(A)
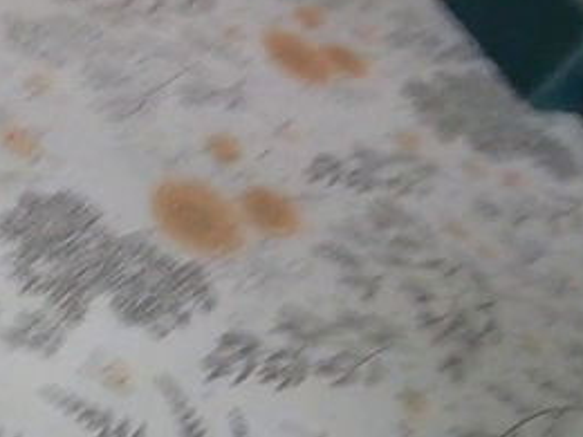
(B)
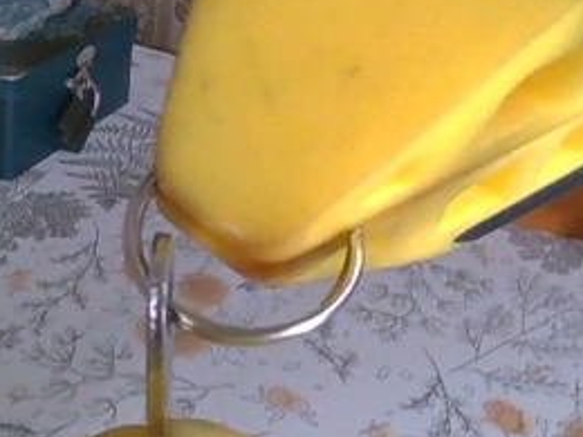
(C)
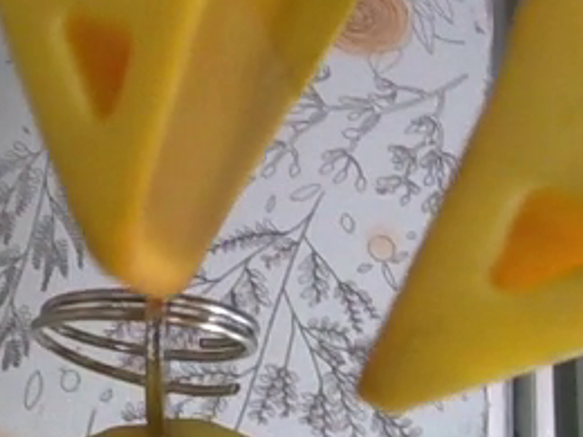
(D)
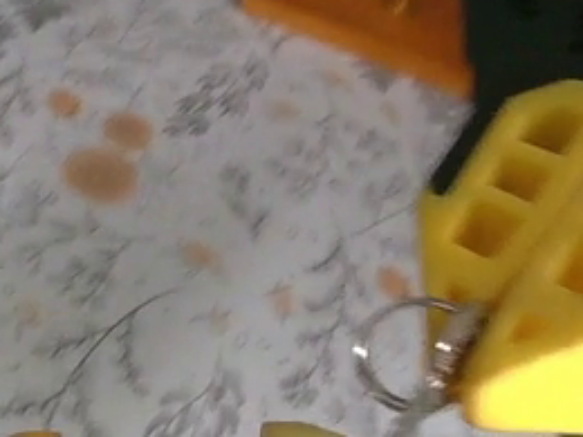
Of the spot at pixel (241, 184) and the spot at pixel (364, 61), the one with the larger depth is the spot at pixel (364, 61).
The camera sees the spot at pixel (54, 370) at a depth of 36.3 cm.
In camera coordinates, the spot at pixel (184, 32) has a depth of 55.8 cm.
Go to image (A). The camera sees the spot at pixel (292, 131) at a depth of 44.5 cm.
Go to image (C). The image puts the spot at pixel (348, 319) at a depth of 28.7 cm.
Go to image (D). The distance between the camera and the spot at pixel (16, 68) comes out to 47.8 cm.
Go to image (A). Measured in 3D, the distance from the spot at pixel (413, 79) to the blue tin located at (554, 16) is 11.8 cm.
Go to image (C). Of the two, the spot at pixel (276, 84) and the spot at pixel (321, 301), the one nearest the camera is the spot at pixel (276, 84).
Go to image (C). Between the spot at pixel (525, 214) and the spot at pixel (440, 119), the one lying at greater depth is the spot at pixel (440, 119).
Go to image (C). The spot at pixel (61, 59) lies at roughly 5.4 cm from the camera.
